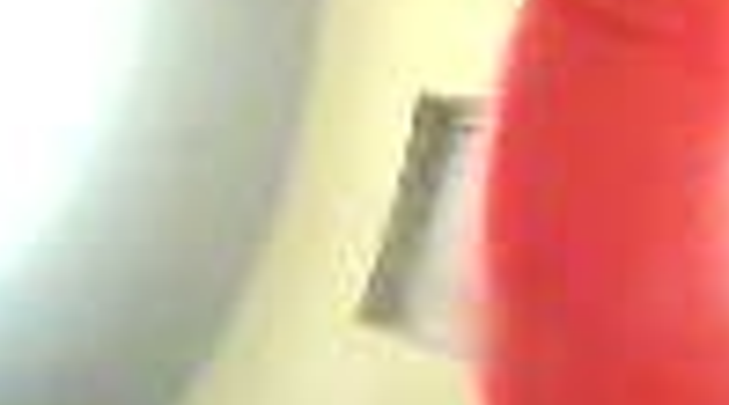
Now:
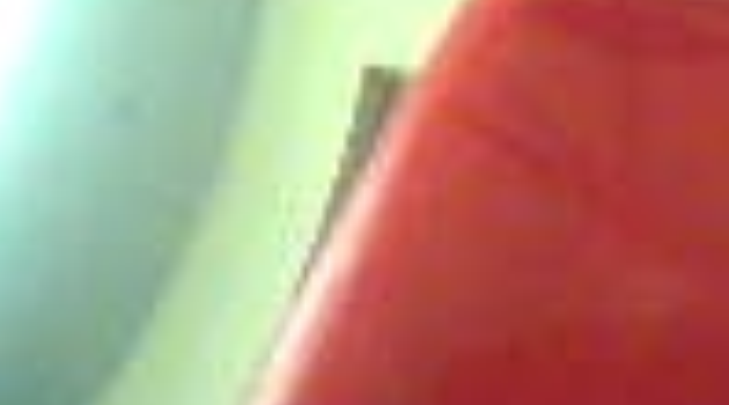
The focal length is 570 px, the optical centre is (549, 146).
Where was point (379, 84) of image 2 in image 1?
[434, 111]
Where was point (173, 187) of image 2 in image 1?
[235, 216]
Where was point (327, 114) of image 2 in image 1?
[387, 121]
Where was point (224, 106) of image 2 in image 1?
[282, 136]
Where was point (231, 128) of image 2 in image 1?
[290, 157]
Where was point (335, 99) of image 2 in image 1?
[393, 109]
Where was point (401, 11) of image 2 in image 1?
[450, 35]
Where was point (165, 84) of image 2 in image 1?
[224, 117]
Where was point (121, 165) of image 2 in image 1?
[184, 196]
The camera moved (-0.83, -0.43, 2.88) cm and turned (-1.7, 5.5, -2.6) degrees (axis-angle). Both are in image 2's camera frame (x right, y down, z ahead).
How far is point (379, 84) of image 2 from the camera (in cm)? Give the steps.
In image 1: (434, 111)
Lens distortion: small
With the camera's turn undone = (434, 111) rotated by (1.7, -5.5, 2.6) degrees = (378, 86)
Parallax in y = 86 − 84 = 2 px, too small to triangulate
Estimated depth ≈ 337.2 cm
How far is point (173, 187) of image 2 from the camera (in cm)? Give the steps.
In image 1: (235, 216)
Lens distortion: too large to triangulate
Estimated depth ≈ 319.4 cm
